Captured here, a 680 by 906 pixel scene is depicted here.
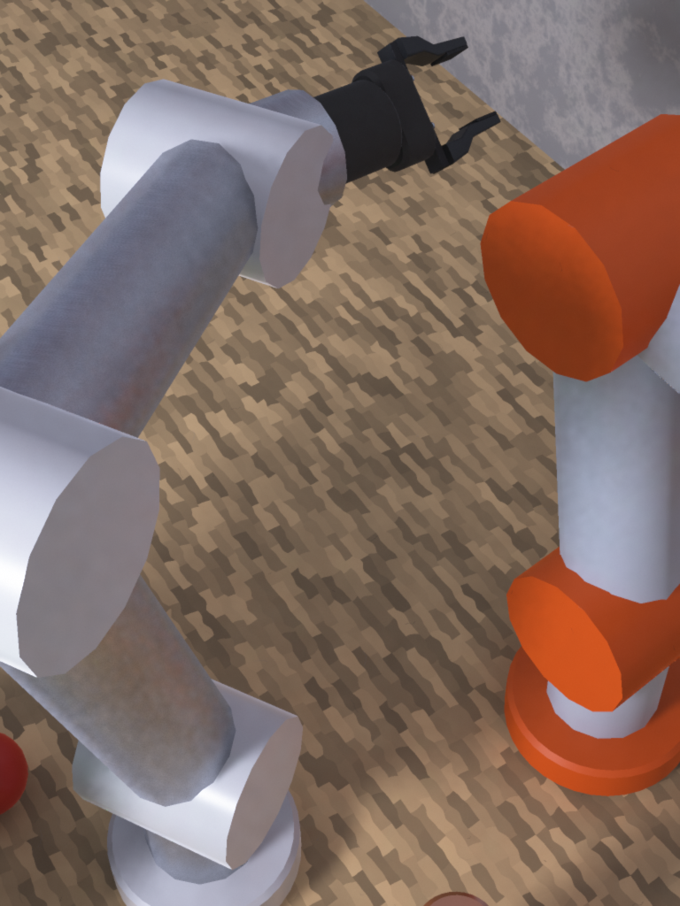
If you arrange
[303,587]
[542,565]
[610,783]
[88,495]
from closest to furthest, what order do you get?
[88,495] < [542,565] < [610,783] < [303,587]

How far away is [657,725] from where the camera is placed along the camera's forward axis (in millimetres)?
1073

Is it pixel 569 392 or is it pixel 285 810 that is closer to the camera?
pixel 569 392

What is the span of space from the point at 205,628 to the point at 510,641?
0.801 ft

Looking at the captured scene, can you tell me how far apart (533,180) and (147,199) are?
2.706 feet

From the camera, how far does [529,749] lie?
3.535 ft

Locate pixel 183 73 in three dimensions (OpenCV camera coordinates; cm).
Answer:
(-17.9, -43.5, 167.6)

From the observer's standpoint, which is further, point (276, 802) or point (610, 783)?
point (610, 783)

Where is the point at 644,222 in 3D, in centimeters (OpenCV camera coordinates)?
(15.7, -11.9, 75.7)

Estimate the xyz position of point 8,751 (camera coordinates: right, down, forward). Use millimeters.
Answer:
(-238, 214, 1049)

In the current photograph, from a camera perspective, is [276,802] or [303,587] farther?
[303,587]

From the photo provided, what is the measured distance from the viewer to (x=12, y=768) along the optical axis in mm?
1044

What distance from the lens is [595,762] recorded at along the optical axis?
1054mm

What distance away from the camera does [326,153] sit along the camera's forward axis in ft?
2.991

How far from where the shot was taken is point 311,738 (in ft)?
3.642

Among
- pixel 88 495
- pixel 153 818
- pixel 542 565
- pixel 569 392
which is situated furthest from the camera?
pixel 542 565

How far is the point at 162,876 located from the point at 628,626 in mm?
360

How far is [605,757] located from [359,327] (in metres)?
0.514

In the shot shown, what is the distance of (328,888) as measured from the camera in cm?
103.1

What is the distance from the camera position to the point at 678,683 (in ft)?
3.596

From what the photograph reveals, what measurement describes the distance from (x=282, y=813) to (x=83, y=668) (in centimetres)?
39.6

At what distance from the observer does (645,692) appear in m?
1.028

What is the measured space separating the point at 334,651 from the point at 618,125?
62.1 cm
